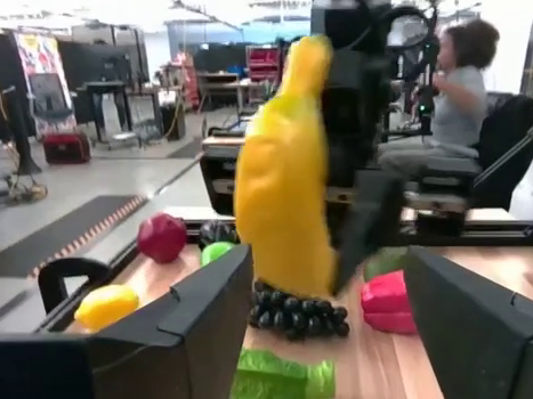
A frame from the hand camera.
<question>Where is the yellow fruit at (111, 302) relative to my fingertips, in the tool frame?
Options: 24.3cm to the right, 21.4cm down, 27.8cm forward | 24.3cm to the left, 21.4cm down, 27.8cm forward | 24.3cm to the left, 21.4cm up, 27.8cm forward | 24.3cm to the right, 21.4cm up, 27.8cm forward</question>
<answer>24.3cm to the left, 21.4cm down, 27.8cm forward</answer>
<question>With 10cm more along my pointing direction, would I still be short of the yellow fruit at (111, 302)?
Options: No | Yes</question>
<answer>Yes</answer>
